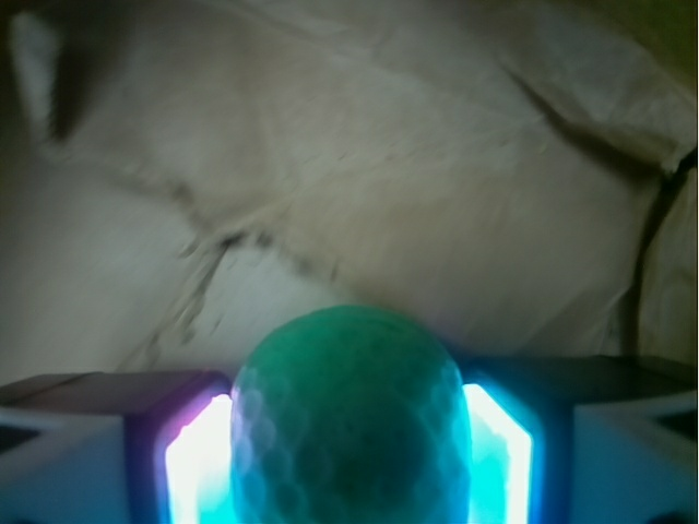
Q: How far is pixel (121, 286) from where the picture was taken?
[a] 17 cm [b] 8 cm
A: [b]
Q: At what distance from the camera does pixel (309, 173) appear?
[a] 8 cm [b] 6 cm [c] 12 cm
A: [a]
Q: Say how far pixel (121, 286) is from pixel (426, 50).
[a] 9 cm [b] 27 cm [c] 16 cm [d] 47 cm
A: [a]
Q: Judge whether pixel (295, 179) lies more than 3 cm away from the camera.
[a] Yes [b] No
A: [a]
